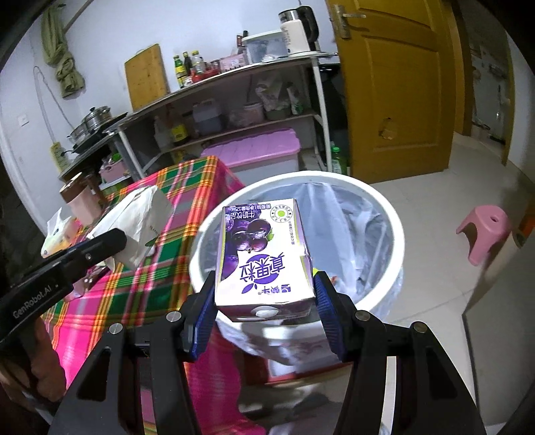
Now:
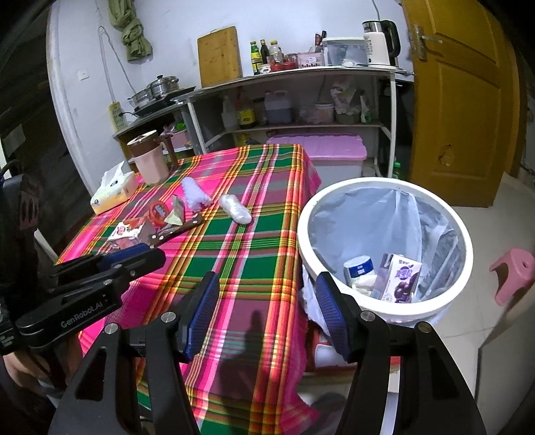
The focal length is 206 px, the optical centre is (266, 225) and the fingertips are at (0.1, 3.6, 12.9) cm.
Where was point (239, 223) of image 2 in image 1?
[146, 255]
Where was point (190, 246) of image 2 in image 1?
[112, 285]
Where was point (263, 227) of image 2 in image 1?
[165, 255]
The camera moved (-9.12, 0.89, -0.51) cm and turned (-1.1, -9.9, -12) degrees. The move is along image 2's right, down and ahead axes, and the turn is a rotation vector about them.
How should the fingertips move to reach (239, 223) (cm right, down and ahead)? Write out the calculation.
Same point in image 1: (146, 255)
Lens distortion: too large to triangulate
Depth ≈ 27.9 cm
Right of the camera = (x − centre x) × depth / focal length = (239 − 266) × 27.9 / 206 = -3.7 cm
Down from the camera = (y − centre y) × depth / focal length = (223 − 225) × 27.9 / 206 = -0.3 cm
Offset = (right, down, depth) − fingertips = (-3.7, -0.3, 27.9) − (0.1, 3.6, 12.9) = (-3.8, -3.9, 15.0) cm
Between the fingers? no
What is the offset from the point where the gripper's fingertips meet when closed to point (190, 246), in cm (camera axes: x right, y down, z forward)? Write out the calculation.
Same point in image 1: (112, 285)
Lens distortion: too large to triangulate
Depth ≈ 27.4 cm
Right of the camera ≈ -10.5 cm
Down from the camera ≈ 3.0 cm
Offset = (right, down, depth) − fingertips = (-10.5, 3.0, 27.4) − (0.1, 3.6, 12.9) = (-10.6, -0.6, 14.5) cm
Between the fingers? no
